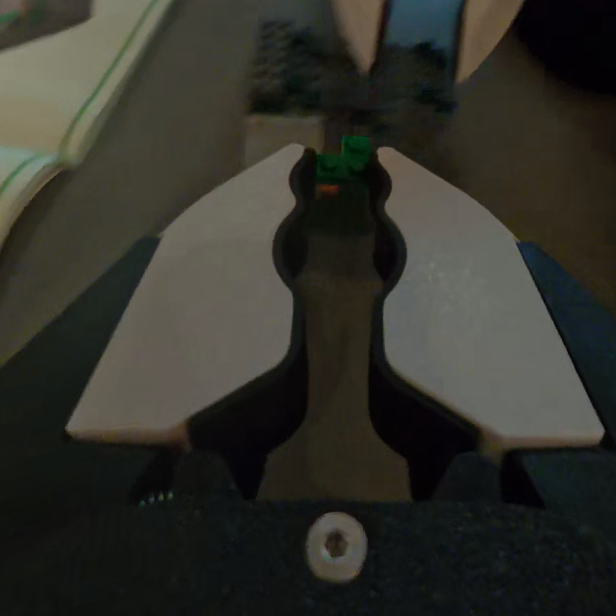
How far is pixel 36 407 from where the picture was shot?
0.237 ft

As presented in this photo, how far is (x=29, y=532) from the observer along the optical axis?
0.06 meters

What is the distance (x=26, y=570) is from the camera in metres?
0.06

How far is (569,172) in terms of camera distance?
224 mm

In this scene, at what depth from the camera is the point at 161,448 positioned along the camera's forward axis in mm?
69

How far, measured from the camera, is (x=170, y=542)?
5.7 centimetres

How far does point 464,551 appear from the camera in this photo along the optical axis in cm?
5.5

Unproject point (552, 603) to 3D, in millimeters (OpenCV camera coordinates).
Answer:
(22, 25, 52)

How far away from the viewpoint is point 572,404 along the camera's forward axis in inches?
2.72

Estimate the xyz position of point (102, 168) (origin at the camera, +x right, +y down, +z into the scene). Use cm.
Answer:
(-8.6, -6.2, 21.8)

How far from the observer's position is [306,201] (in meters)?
0.12
